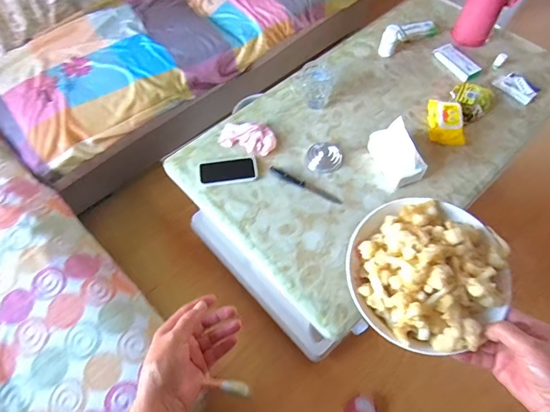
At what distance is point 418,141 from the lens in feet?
3.741

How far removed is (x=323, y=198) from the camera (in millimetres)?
1001

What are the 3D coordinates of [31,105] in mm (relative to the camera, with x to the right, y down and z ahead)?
(-819, -339, 1257)

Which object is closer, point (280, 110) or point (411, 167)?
point (411, 167)

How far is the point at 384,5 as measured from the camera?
5.938 ft

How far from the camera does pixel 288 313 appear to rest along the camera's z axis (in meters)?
1.175

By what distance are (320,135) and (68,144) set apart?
809mm

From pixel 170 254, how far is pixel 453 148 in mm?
1112

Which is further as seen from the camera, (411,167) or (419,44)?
(419,44)

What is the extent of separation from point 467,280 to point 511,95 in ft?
3.299

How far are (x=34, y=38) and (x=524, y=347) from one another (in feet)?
5.671

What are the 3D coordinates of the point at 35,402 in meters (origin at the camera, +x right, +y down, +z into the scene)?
(-0.521, 0.427, 0.813)

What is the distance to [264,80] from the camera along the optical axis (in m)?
1.733

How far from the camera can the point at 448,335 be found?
42.1 centimetres

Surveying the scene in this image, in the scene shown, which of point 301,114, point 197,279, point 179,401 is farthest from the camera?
point 197,279

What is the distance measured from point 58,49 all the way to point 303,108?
958 mm

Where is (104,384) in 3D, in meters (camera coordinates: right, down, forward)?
(-0.380, 0.398, 0.834)

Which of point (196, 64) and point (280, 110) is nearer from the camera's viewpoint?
point (280, 110)

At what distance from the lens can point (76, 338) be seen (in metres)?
0.878

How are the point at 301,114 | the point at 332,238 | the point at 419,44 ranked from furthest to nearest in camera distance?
1. the point at 419,44
2. the point at 301,114
3. the point at 332,238

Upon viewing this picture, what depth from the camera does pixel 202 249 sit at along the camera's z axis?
1.537 metres

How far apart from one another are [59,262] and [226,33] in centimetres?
104.1

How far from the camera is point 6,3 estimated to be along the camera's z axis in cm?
131.0
